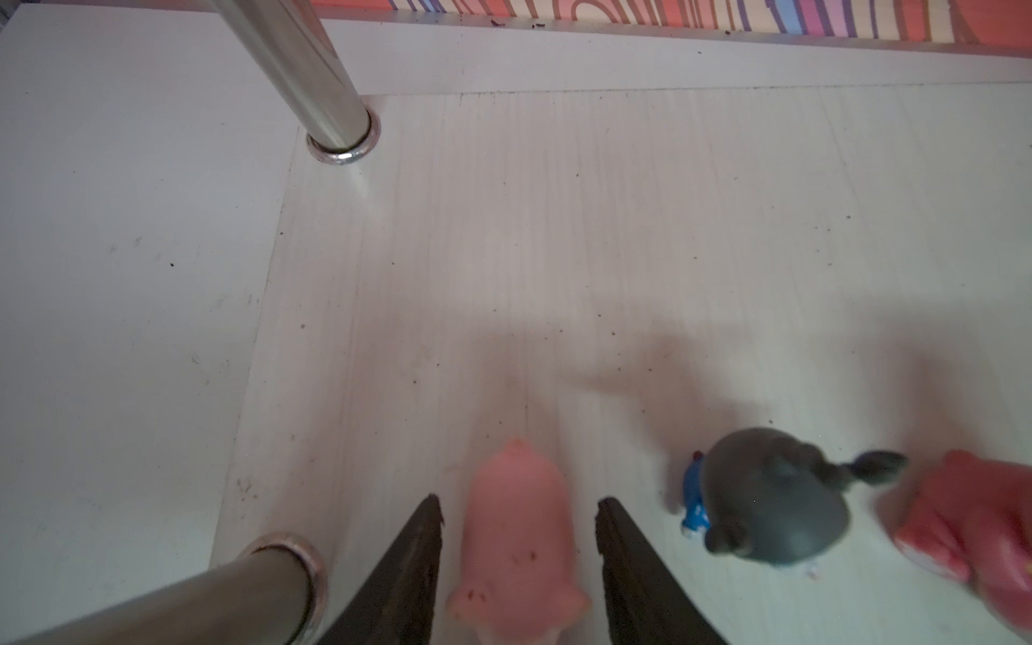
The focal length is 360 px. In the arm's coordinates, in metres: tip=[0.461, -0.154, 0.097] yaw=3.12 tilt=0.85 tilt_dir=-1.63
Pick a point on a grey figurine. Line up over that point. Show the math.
Grey figurine: at (776, 497)
Going straight down, the gripper lands at: (518, 520)
Gap right in the image ≈ 0.054 m
Gap up in the image ≈ 0.006 m
Image right, in the arm's axes = (cos(yaw), sin(yaw)) = (cos(3.12), sin(3.12)) = (-1.000, 0.022)
Image up, in the arm's axes = (-sin(yaw), cos(yaw)) = (-0.022, -1.000)
Move = gap right * image right + gap up * image up = 0.054 * (-1.000, 0.022) + 0.006 * (-0.022, -1.000) = (-0.054, -0.005) m
Target = tip + move = (0.461, -0.154) + (-0.054, -0.005) = (0.407, -0.159) m
Distance to move = sqrt((-0.054)^2 + (-0.005)^2) = 0.054 m
Already lined up (within 0.02 m)? 0.054 >= 0.02, so no
